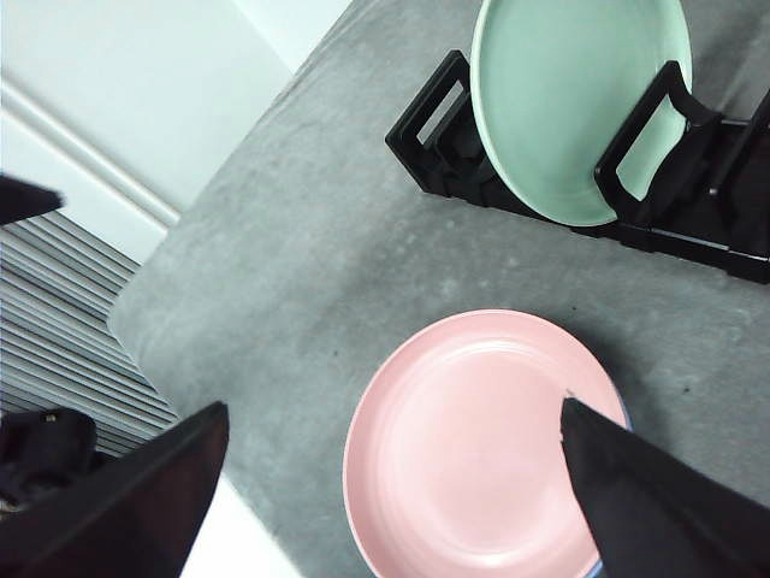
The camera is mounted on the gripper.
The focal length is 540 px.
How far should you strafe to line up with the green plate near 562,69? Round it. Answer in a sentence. The TCP must translate sideways to align with the green plate near 562,69, by 12 centimetres right.
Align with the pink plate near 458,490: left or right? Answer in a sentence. The pink plate near 458,490 lies to the gripper's right.
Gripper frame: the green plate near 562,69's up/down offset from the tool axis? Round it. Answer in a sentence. In the end effector frame, the vertical misalignment between the approach axis and the green plate near 562,69 is 8 centimetres up.
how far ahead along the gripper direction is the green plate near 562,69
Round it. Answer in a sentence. The approach-axis offset between the TCP and the green plate near 562,69 is 31 centimetres.
